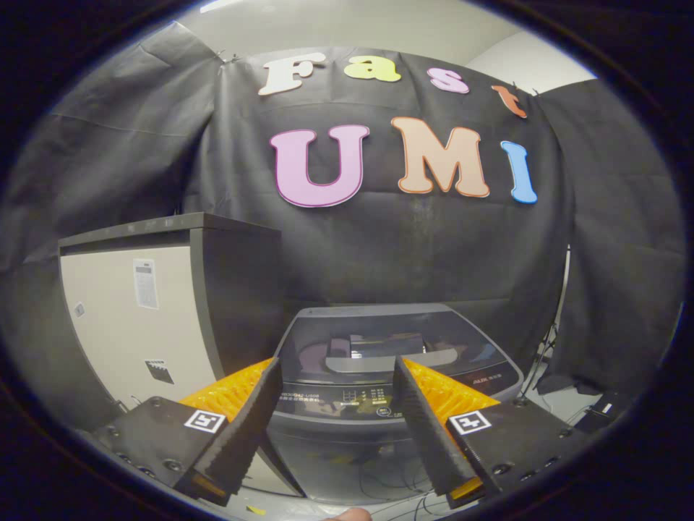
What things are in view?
Washing machine, cabinet, black curtains, colourful letters, gripper fingers

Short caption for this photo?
Gripper facing a top-load washing machine

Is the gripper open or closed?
Open

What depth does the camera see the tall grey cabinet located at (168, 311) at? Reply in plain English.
Maybe 227 mm.

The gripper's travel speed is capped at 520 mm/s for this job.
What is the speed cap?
520 mm/s

